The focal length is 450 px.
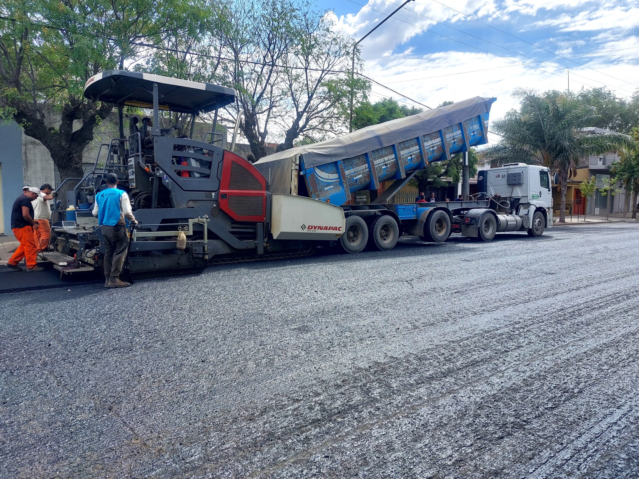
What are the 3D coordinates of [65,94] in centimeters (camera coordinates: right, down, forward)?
(-737, -422, 1305)

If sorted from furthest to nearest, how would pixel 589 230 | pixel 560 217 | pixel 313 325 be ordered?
pixel 560 217, pixel 589 230, pixel 313 325

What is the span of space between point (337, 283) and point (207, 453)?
452 cm

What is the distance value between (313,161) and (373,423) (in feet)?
26.0

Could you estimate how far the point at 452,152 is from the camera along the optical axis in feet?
42.4

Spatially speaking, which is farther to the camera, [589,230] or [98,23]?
[589,230]

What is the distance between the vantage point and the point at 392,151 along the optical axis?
11.6m

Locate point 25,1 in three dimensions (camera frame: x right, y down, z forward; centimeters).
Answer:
(-683, -554, 1045)

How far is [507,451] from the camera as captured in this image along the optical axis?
2498mm

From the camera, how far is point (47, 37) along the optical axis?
35.3ft

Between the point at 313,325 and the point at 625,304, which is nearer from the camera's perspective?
the point at 313,325

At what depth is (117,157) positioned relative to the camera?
29.2 feet

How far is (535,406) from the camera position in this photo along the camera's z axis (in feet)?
9.85

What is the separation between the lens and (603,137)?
79.6 ft

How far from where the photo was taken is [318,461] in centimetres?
242

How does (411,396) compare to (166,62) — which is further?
(166,62)

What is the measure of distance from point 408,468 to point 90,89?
27.6 ft

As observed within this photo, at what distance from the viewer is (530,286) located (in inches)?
260

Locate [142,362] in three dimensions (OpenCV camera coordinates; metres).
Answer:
(-1.49, 1.04, 3.78)

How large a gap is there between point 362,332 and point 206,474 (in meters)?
2.45

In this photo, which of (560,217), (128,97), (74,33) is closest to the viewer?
(128,97)

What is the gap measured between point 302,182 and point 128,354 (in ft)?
22.5

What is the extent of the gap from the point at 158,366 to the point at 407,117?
1041 centimetres
